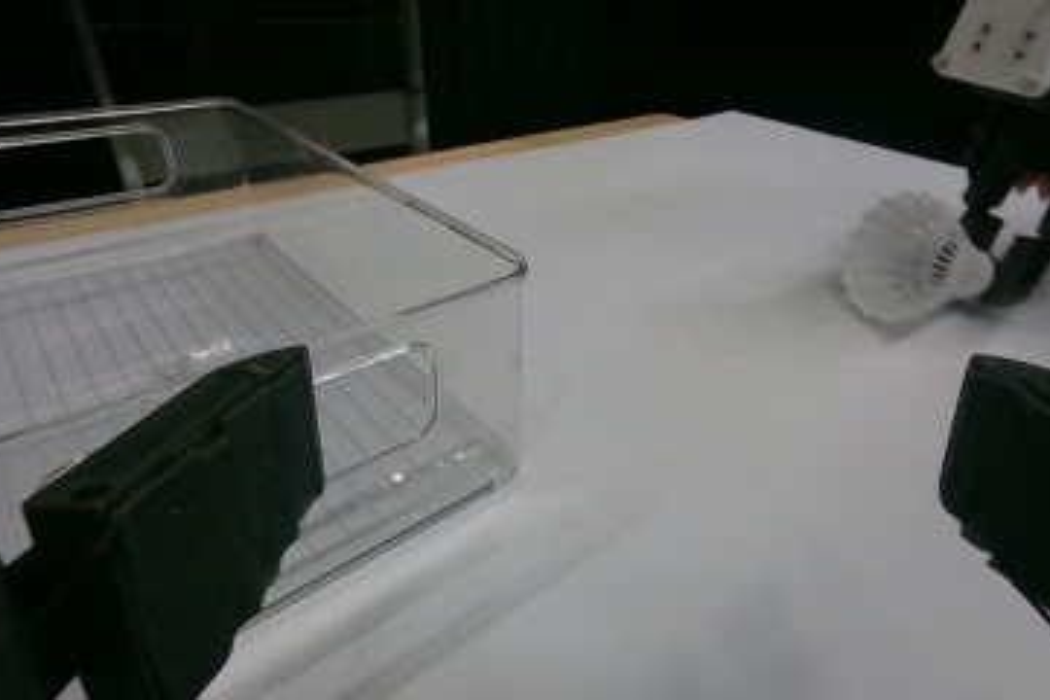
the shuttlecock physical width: 66 millimeters.
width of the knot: Knot not found.
